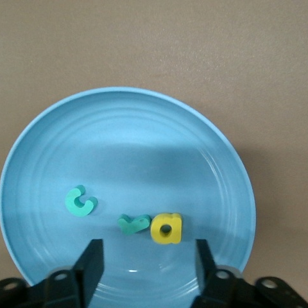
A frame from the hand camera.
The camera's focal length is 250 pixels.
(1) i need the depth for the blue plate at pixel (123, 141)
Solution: 201 mm
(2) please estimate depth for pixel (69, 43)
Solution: 199 mm
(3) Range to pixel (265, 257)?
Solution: 209 mm
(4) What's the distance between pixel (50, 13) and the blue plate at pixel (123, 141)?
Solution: 114 mm
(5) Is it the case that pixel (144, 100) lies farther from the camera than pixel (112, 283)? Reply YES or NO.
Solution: NO
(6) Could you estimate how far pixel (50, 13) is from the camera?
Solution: 196 mm
